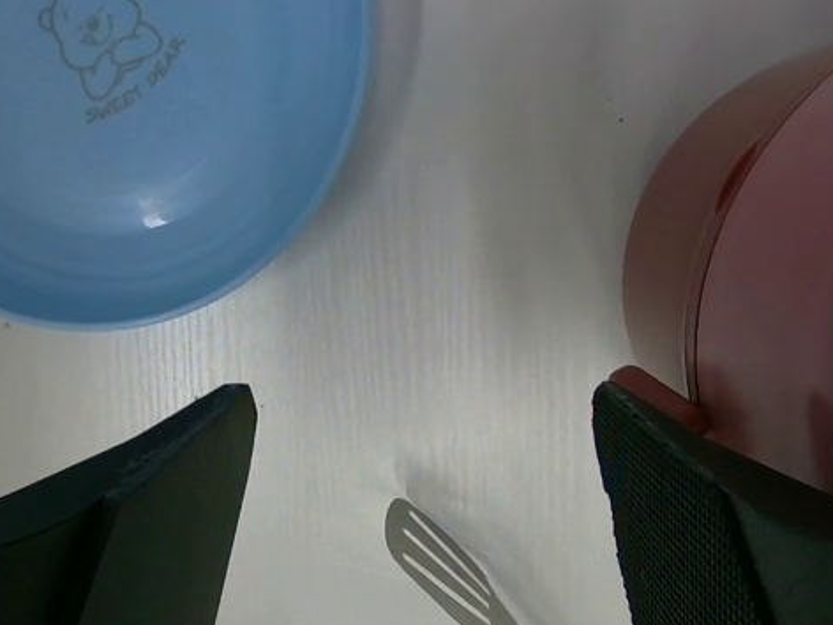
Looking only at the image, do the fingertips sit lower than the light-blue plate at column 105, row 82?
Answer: Yes.
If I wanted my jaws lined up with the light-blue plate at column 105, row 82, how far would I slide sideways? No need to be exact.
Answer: 11 cm left or so.
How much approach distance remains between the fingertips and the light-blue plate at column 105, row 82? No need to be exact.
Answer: Roughly 13 cm.
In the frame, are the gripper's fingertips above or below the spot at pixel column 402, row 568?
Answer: In the frame, the gripper's fingertips are above the spot at pixel column 402, row 568.
